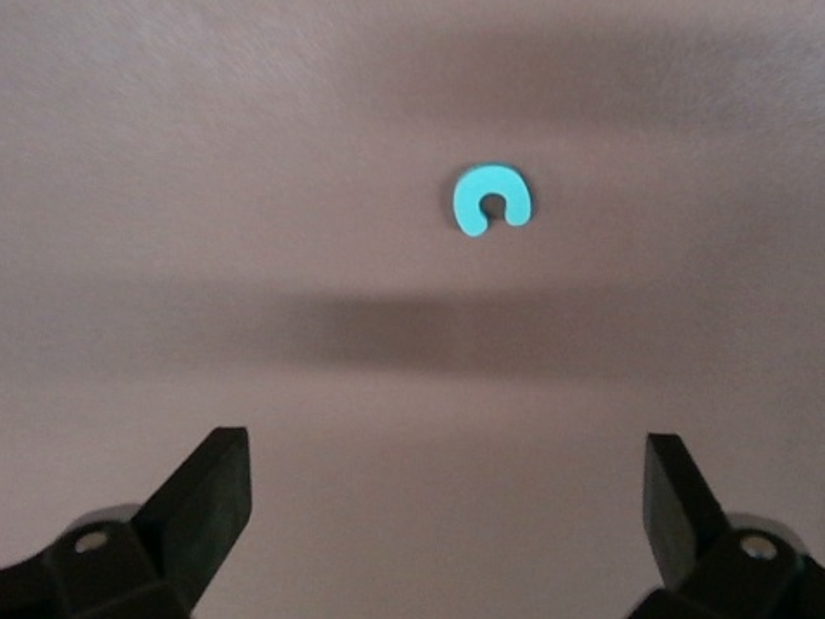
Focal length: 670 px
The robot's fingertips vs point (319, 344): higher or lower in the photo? In the photo, the robot's fingertips appear lower than point (319, 344).
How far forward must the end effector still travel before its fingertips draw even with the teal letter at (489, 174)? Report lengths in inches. 2.1 inches in the pointing direction.
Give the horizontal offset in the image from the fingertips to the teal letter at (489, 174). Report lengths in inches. I'd say 0.4 inches right.
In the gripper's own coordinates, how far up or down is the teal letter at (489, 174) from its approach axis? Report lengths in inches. Go 2.7 inches up.
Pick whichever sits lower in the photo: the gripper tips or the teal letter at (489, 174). In the photo, the gripper tips appear lower than the teal letter at (489, 174).
